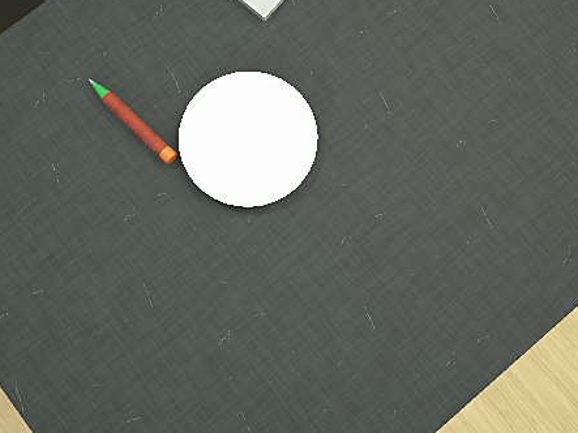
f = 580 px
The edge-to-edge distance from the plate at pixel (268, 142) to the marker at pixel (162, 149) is 0.3 inches.
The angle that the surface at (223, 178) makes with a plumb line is 68°.
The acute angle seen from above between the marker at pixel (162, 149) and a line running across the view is 43°.
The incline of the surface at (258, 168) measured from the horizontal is 1°.
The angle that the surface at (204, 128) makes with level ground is 23°.
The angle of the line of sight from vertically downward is 6°.
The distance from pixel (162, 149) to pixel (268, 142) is 5.1 inches.
